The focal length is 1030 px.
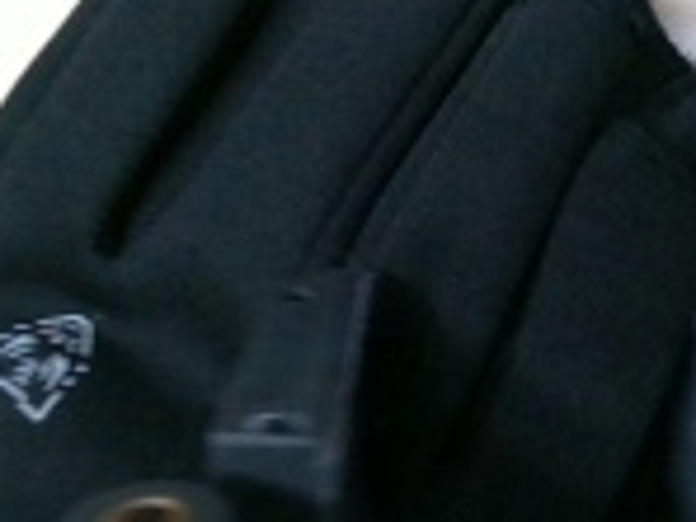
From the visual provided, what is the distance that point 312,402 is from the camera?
75mm

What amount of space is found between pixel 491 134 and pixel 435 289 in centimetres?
1.6

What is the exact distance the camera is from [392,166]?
0.104m

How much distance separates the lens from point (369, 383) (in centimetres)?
9.1

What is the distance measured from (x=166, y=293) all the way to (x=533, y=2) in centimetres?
5.2

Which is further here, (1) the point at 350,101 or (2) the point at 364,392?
(1) the point at 350,101

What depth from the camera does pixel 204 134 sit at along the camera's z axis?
0.128 meters

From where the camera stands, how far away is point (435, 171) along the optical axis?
0.098 meters

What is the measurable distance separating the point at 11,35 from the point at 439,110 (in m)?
0.107

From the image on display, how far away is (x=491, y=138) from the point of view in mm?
97

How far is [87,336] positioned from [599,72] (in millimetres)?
67

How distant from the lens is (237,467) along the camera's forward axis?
71 mm

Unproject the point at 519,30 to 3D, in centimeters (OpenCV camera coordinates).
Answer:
(1.7, -2.3, 10.0)

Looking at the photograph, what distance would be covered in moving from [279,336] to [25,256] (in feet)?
0.192

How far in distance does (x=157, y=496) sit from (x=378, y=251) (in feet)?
0.120

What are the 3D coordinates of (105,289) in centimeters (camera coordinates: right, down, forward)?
(-2.9, 0.3, 12.5)

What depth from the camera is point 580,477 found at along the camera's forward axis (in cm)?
8.5

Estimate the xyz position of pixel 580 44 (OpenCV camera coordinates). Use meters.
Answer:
(0.022, -0.021, 0.097)

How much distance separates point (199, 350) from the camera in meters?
0.113

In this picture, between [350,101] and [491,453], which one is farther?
[350,101]
